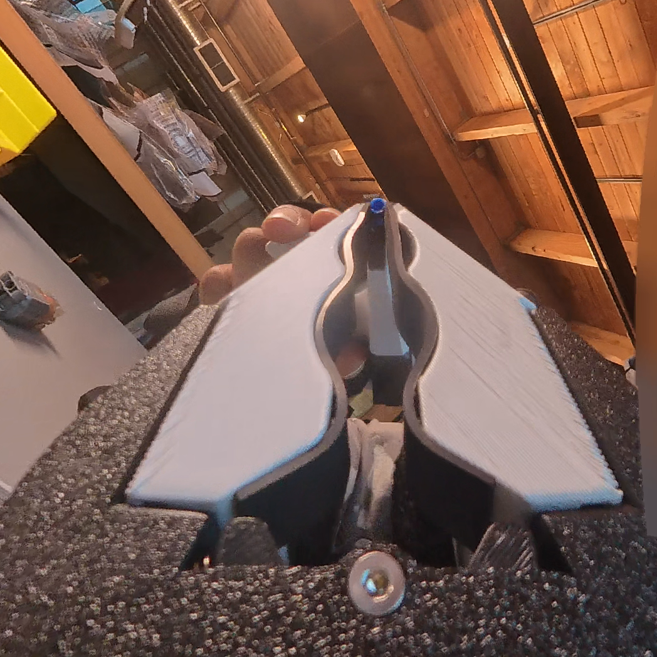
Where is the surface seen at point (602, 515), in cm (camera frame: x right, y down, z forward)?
(3.5, 2.3, 6.3)

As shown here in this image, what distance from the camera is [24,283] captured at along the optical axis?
1.261 feet

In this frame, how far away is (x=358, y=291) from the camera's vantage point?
0.165 meters

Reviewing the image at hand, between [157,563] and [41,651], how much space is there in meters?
0.012

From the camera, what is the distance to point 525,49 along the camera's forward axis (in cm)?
275.5

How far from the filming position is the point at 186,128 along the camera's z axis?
0.710 m

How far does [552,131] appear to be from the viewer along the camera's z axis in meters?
2.971

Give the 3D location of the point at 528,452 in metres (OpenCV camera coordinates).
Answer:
(0.028, 0.016, 0.070)

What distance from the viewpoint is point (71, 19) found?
668mm

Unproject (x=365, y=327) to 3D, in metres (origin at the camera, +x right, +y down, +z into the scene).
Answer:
(0.020, -0.003, 0.231)

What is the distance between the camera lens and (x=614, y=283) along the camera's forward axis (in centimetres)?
346.7

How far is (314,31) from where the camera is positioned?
3.926 m

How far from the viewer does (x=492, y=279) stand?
10.1 cm

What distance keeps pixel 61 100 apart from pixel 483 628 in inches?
27.24
